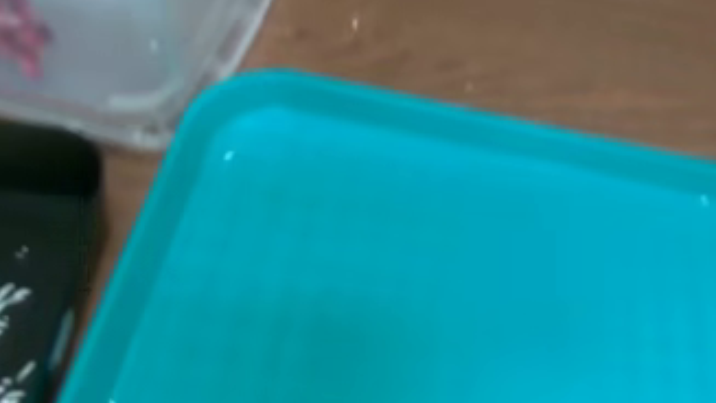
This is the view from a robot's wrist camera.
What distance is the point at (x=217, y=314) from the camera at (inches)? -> About 13.0 inches.
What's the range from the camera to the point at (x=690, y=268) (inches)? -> About 14.1 inches.
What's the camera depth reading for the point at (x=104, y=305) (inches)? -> About 12.5 inches.
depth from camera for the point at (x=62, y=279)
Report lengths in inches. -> About 13.3 inches.
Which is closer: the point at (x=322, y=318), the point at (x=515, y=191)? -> The point at (x=322, y=318).
